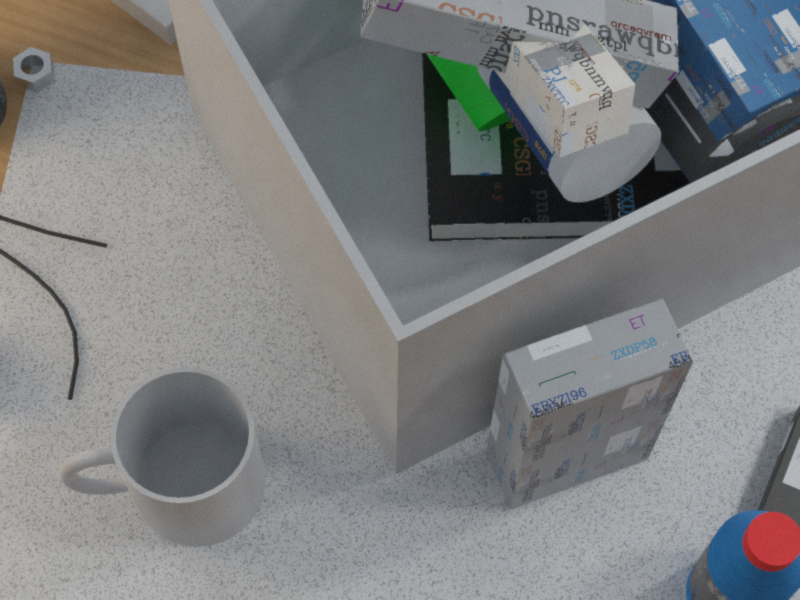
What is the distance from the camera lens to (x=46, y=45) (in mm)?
1147

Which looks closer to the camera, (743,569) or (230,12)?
(743,569)

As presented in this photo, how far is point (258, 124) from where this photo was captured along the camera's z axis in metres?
0.906

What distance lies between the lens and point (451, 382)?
91.8cm

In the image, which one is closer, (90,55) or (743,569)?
(743,569)

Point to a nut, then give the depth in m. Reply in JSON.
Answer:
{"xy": [33, 60], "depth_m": 1.134}

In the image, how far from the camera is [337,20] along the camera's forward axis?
1.106m

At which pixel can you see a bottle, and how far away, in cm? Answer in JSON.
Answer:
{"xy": [749, 560], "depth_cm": 88.3}

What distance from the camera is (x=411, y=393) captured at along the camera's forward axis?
2.948 feet

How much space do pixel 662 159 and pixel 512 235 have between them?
0.113m

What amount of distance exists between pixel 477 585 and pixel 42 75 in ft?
1.521

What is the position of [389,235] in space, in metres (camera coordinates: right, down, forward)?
(-0.007, -0.043, 1.084)

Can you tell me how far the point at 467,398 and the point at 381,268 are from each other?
0.150 metres

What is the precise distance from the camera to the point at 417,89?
44.50 inches

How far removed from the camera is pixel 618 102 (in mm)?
887

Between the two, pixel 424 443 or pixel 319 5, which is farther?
pixel 319 5

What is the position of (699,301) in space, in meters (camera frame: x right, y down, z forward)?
(0.192, 0.001, 1.030)

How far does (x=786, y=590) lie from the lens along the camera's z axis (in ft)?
2.939

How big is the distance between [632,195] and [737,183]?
19.8 cm
